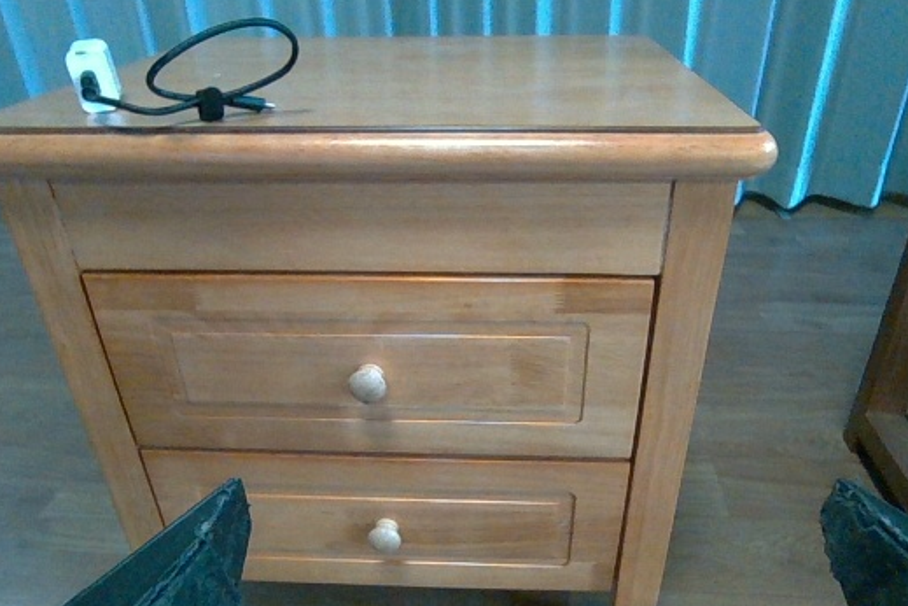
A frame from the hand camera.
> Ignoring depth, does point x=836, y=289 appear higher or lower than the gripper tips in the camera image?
Higher.
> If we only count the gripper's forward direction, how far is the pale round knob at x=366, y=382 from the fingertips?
30.7 centimetres.
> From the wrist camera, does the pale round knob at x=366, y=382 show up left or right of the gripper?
Left.
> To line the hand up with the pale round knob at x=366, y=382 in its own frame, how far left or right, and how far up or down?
7.5 centimetres to the left / 18.5 centimetres down.
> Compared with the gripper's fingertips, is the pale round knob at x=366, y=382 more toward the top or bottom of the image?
Top.
